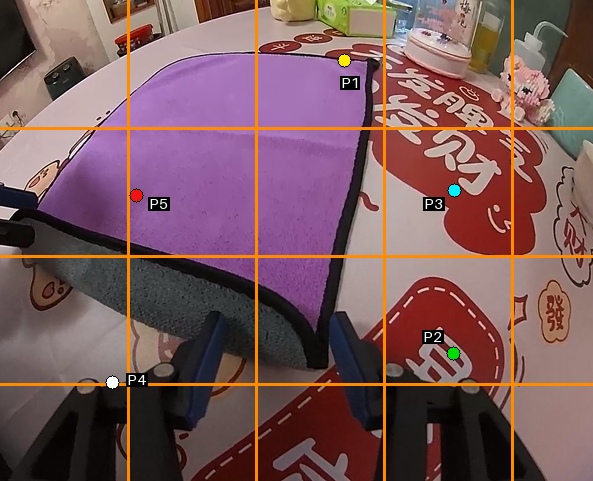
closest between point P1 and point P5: point P5
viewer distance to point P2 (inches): 5.1
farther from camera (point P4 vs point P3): point P3
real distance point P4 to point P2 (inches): 8.0
